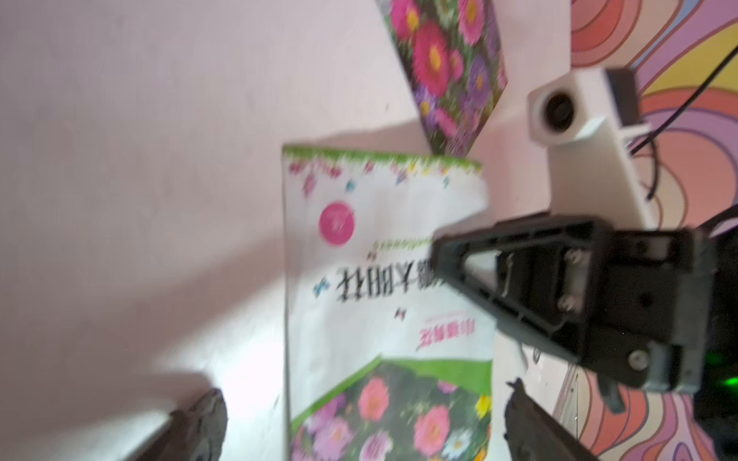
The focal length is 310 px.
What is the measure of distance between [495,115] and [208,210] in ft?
0.678

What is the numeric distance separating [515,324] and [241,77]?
0.499 feet

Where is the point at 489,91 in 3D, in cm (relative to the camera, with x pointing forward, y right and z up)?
(21.6, 8.2, 8.9)

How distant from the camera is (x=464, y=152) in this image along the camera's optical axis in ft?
0.644

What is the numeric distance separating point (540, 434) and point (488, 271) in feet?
0.291

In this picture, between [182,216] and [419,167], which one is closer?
[182,216]

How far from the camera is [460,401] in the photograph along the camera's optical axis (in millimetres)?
155

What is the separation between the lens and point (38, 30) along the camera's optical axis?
0.061 m

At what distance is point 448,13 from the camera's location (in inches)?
6.73

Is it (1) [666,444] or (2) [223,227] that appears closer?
(2) [223,227]

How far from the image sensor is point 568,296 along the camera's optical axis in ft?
0.505

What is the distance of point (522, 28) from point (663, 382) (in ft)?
0.794

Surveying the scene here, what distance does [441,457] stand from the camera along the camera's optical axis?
15.3cm

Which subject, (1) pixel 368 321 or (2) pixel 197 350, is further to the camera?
(1) pixel 368 321

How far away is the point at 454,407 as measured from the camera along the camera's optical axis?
0.153m

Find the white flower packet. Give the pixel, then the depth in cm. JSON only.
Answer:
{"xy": [362, 323], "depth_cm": 13.0}

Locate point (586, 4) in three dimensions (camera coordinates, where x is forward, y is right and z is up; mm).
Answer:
(407, 278, 271)

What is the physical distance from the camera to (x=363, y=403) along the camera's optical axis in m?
0.132
